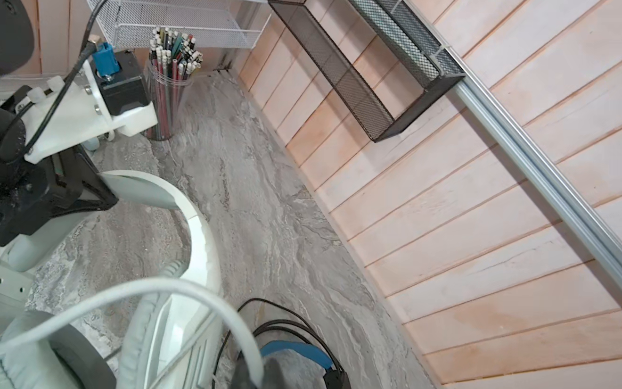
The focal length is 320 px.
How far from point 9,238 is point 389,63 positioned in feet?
2.11

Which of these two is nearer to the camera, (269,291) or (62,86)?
(62,86)

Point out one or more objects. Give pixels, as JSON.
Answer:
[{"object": "white cable", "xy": [115, 290]}]

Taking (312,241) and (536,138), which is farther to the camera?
(312,241)

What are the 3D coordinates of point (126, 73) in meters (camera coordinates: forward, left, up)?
(0.195, 0.126, 0.077)

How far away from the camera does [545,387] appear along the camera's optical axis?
0.65 meters

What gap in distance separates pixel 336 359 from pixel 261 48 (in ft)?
2.27

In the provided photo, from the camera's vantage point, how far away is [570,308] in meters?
0.60

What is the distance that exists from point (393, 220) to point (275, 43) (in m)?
0.49

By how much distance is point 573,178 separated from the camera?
55.4 centimetres

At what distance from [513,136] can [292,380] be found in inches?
19.54

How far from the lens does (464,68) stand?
0.56m

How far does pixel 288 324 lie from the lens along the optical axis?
0.57 meters

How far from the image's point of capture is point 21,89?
0.625ft

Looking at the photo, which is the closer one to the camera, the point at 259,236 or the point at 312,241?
the point at 259,236

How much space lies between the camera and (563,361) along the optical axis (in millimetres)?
623

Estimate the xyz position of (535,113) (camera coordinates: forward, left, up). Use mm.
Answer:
(557, -333, 116)

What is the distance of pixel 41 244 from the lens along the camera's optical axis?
23.4 cm
